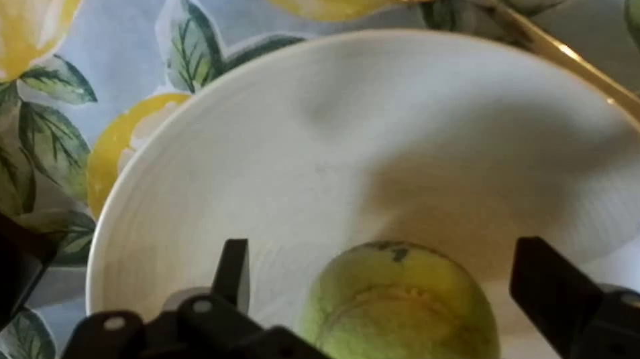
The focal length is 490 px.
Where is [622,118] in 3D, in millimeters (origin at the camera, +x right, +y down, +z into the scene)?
(86, -17, 147)

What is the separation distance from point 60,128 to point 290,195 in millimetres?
90

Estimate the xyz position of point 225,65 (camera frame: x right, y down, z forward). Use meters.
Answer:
(-0.033, -0.040, 0.171)

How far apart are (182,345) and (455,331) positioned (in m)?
0.073

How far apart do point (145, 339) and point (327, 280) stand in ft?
0.210

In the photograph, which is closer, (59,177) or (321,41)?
(321,41)

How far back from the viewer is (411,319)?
0.136m

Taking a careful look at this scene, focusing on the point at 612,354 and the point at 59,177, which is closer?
the point at 612,354

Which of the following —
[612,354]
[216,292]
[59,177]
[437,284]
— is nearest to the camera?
[612,354]

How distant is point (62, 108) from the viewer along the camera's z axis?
0.582 ft

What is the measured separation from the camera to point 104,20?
0.167 meters

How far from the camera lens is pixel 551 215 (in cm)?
17.7

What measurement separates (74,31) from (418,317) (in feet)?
0.484

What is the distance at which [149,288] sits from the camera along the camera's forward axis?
183 mm

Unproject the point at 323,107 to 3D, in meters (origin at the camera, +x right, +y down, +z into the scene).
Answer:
(0.001, -0.023, 0.160)

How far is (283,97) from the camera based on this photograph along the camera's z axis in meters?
0.156

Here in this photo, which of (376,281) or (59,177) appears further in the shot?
(59,177)

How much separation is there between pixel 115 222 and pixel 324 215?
0.244ft

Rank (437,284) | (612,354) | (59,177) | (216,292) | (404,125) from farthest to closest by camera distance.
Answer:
1. (59,177)
2. (404,125)
3. (437,284)
4. (216,292)
5. (612,354)

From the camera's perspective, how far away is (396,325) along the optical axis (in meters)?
0.136

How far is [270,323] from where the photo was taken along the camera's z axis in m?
0.202

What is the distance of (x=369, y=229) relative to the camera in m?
0.186

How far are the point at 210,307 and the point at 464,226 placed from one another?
0.353 ft
